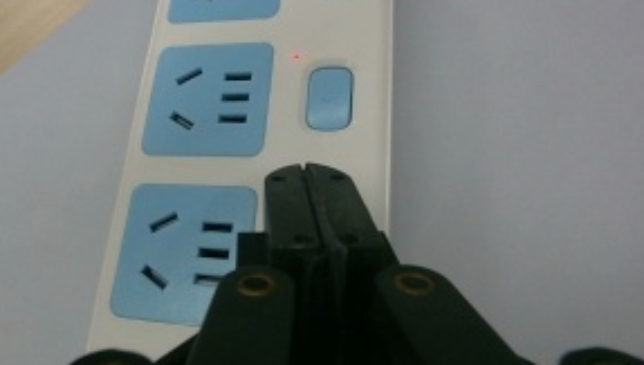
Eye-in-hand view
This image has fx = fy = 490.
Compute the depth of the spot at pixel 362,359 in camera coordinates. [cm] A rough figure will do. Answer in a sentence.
The distance between the lens and the spot at pixel 362,359 is 8cm.
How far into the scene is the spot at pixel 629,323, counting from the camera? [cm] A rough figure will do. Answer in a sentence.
Along the camera's viewing axis, the spot at pixel 629,323 is 13cm out.
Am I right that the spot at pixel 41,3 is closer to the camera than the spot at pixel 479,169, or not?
No
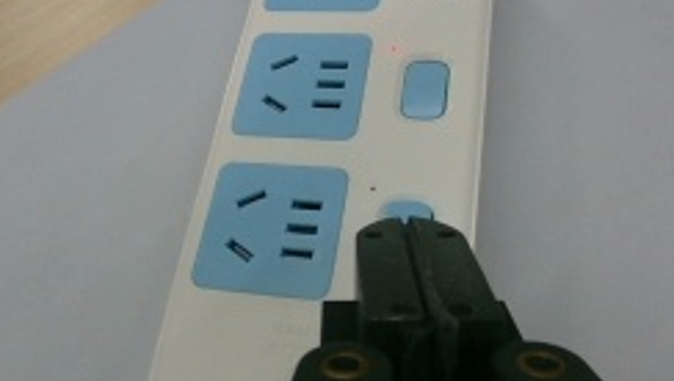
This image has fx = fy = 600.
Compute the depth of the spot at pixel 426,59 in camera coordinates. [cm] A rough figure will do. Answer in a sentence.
The distance between the lens and the spot at pixel 426,59 is 16cm.
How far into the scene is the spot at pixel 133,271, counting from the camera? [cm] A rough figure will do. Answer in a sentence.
Along the camera's viewing axis, the spot at pixel 133,271 is 18cm out.
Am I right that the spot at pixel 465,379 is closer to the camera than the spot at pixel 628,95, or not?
Yes
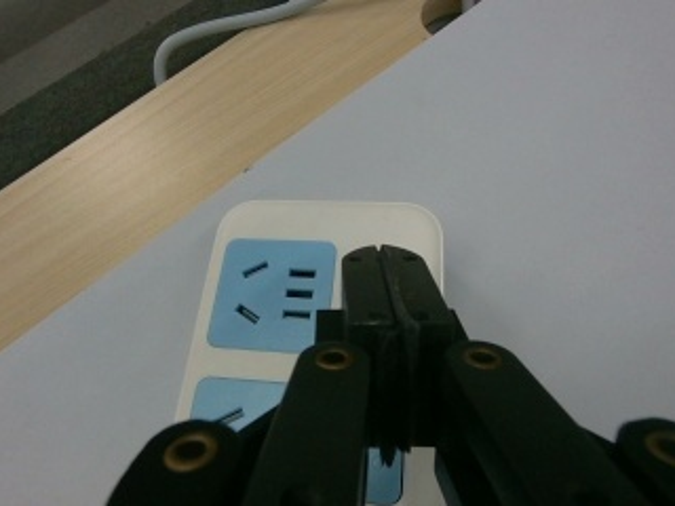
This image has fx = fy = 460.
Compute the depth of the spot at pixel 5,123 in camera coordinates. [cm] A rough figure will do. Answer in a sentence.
The distance between the lens and the spot at pixel 5,123 is 124cm.
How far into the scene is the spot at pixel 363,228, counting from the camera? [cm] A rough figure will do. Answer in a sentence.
Along the camera's viewing axis, the spot at pixel 363,228 is 14cm out.
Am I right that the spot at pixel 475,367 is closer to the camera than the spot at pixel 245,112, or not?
Yes
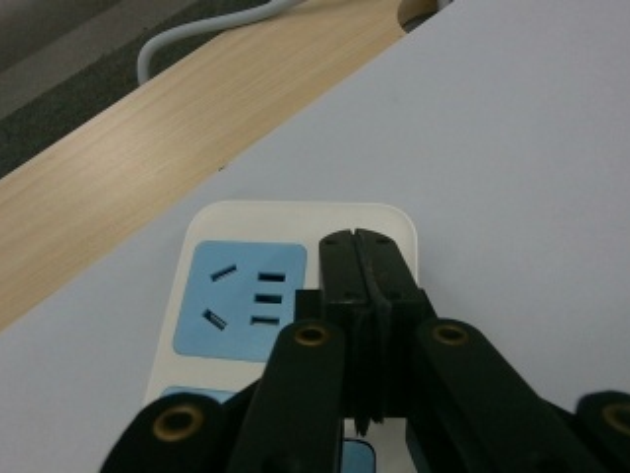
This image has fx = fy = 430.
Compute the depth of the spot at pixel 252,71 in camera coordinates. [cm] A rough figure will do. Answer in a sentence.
The distance between the lens and the spot at pixel 252,71 is 24cm.
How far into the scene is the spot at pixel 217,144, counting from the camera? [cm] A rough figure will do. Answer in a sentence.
Along the camera's viewing axis, the spot at pixel 217,144 is 22cm out.
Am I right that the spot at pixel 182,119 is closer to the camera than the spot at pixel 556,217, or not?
No
